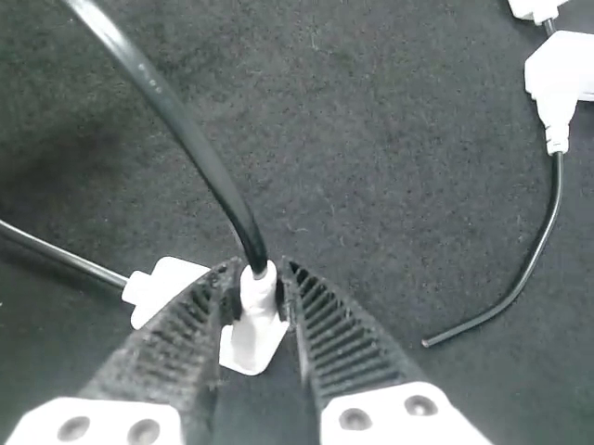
**Question:** Estimate how far from the lens pixel <171, 58> is.
**Answer:** 21 cm

**Question:** How far into the scene is pixel <397, 174>, counting from the camera?
**Answer:** 20 cm

**Question:** Determine the distance from pixel <280, 289> to pixel <171, 58>.
**Answer:** 14 cm

